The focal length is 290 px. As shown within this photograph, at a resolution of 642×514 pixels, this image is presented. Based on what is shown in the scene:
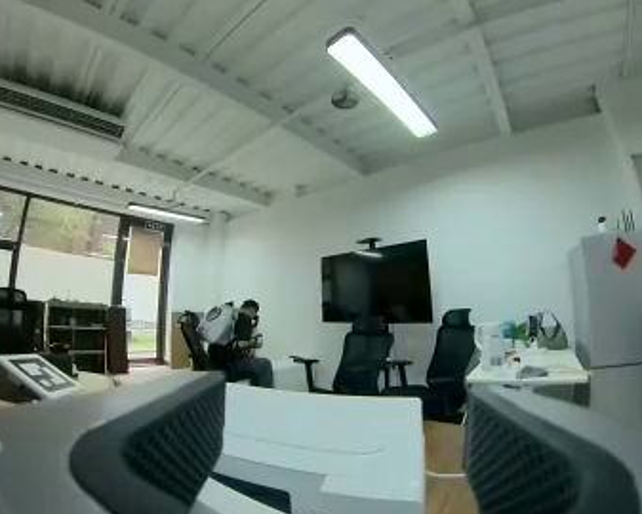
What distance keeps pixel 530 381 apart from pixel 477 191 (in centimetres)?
211.3

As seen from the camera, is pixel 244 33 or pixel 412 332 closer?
pixel 244 33

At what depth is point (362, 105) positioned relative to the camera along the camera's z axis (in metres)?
2.502

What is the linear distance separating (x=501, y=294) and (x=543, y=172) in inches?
50.38

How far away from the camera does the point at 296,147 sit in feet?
10.252

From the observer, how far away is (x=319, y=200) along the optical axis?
12.785 feet

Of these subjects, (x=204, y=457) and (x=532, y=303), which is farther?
(x=532, y=303)

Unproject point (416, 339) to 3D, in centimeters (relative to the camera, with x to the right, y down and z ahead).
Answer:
(98.2, 88.3, 289.3)

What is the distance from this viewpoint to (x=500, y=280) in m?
2.470

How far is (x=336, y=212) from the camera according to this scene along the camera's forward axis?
145.99 inches

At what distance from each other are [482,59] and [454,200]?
4.746ft

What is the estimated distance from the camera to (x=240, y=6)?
4.886ft

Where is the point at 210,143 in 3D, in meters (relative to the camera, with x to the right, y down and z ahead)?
(-1.314, -1.299, 3.132)

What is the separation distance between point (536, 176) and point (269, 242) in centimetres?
358.3

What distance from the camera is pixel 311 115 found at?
8.805ft

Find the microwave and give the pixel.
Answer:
(374, 509)

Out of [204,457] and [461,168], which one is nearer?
[204,457]

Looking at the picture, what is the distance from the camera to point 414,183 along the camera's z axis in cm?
311.4
